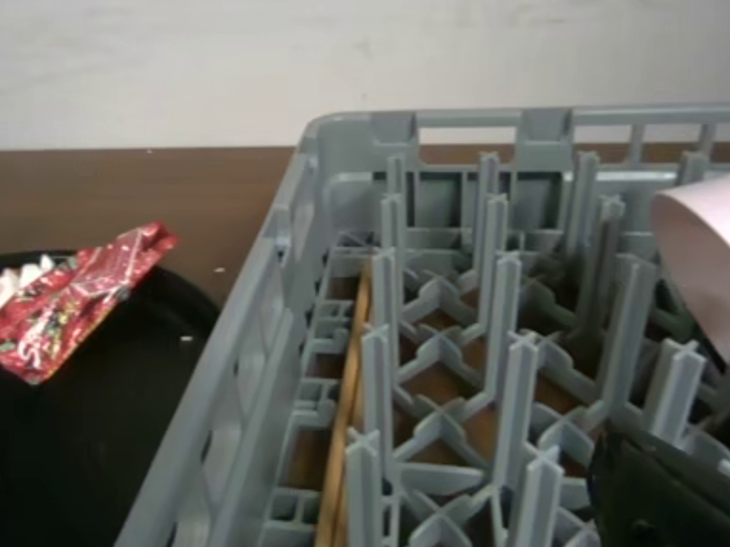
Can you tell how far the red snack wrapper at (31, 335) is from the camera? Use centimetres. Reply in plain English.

Looking through the camera, the red snack wrapper at (31, 335) is about 36.7 cm away.

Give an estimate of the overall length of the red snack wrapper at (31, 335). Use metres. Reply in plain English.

Along its longest axis, the red snack wrapper at (31, 335) measures 0.120 m.

